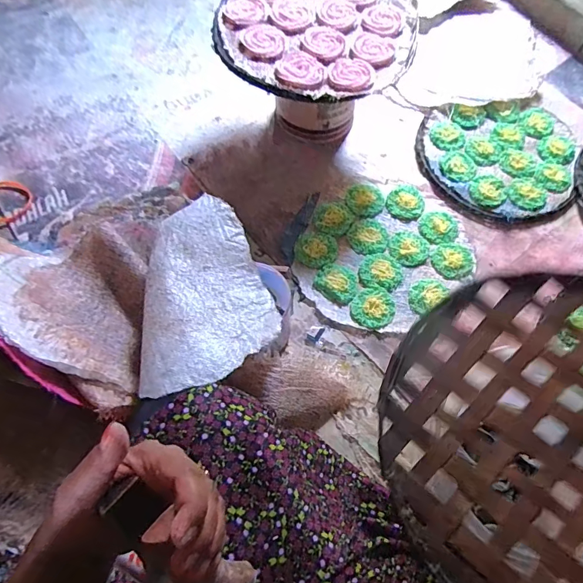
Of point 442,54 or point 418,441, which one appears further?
point 442,54

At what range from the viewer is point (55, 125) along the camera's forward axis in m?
1.007

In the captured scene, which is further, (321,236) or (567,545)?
(321,236)

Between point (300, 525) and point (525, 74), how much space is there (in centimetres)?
116.5

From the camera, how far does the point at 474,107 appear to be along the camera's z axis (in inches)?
38.69

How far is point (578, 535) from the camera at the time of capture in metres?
0.320

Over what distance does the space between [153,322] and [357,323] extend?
0.337 m

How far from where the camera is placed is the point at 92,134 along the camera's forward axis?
0.991 meters

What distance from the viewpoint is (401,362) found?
42.1cm

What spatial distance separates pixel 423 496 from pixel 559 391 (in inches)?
6.99

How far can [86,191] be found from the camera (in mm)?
910

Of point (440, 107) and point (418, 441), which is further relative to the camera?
point (440, 107)

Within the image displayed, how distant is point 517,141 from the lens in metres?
0.948

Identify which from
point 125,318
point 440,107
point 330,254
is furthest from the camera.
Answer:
point 440,107

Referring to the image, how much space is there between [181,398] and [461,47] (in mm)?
1100

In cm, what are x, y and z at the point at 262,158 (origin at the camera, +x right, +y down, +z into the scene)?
(-5.4, -27.6, 95.3)

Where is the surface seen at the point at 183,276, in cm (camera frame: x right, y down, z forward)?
(-15.2, -1.6, 63.2)

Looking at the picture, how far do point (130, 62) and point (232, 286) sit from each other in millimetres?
760

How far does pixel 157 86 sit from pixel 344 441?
915mm

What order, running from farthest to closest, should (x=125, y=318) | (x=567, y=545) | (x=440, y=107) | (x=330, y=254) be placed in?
(x=440, y=107), (x=330, y=254), (x=125, y=318), (x=567, y=545)

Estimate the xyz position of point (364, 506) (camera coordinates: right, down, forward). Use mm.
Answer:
(108, 315, 556)

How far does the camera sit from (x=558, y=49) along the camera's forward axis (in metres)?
1.105

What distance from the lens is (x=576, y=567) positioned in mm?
311
